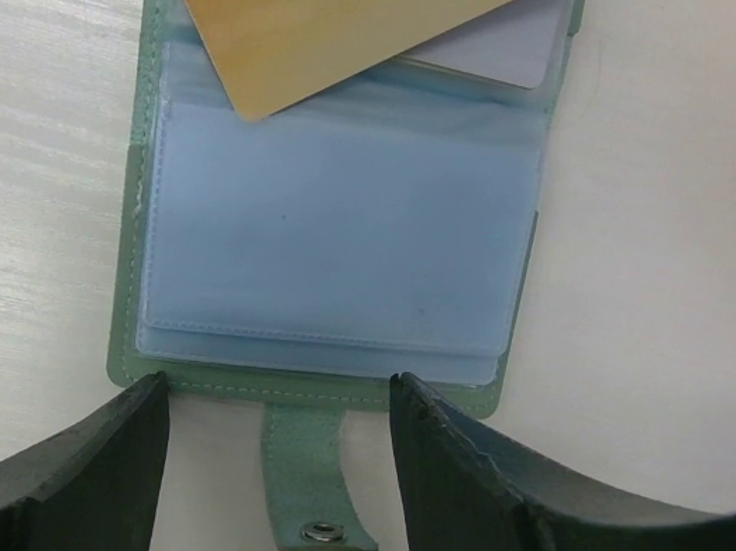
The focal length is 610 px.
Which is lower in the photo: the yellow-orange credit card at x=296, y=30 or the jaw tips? In the photo, the jaw tips appear lower than the yellow-orange credit card at x=296, y=30.
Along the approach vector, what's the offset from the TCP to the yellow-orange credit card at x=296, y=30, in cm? Around 4.8 cm forward.
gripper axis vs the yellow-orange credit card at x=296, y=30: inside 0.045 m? no
